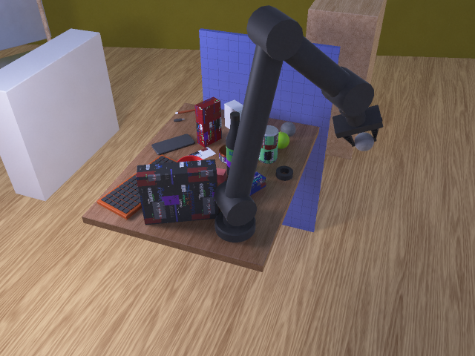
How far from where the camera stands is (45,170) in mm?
2557

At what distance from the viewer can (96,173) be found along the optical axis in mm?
2813

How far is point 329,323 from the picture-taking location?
197.8 centimetres

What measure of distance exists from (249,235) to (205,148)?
47.6 centimetres

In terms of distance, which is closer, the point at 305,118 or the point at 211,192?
the point at 211,192

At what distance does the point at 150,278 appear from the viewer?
7.140ft

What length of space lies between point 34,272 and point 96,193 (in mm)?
606

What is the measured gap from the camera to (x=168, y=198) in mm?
1296

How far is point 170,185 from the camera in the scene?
1268 millimetres

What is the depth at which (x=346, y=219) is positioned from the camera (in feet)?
8.142

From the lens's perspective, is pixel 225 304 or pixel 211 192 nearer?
pixel 211 192

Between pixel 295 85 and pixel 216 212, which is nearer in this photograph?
pixel 216 212

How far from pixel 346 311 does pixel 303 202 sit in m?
0.571

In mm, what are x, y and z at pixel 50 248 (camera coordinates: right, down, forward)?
(-959, 364, 2329)

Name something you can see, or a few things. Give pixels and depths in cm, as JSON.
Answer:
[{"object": "box", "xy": [177, 191], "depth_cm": 128.5}]

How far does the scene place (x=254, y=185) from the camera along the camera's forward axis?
1.439 meters

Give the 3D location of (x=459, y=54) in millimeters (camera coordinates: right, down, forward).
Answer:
(1997, -1114, 4086)

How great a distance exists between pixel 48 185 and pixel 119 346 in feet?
3.734
